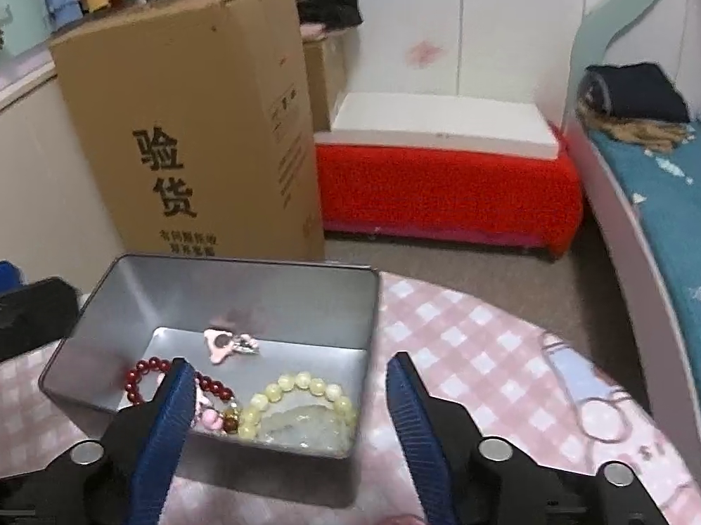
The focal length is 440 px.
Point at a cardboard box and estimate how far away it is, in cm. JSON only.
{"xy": [327, 73], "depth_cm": 106.4}
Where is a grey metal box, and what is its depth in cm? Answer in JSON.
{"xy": [311, 318], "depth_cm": 23.1}
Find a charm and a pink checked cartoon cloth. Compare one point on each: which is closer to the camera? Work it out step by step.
Charm: pixel (225, 343), depth: about 25.5 cm
Pink checked cartoon cloth: pixel (522, 384), depth: about 20.9 cm
Compare the depths: 20.9 < 25.5
Closer: pink checked cartoon cloth
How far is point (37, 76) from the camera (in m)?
0.754
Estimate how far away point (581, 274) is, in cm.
114.1
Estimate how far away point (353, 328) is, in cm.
22.9
